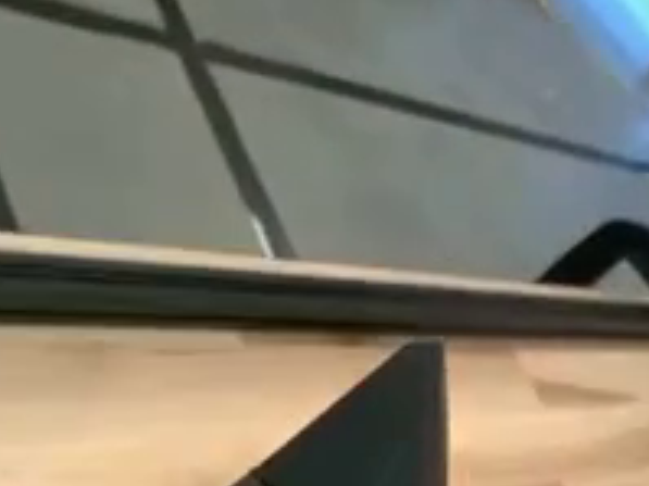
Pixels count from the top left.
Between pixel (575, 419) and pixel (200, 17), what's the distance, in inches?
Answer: ~80.4 in.
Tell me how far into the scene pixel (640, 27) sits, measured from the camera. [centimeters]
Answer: ~492.1 cm.
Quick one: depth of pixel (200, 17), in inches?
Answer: ~98.8 in.
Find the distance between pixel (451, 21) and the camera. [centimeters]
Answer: ~352.7 cm.
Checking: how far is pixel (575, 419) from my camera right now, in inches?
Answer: ~24.1 in.
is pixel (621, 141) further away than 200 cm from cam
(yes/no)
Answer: Yes.
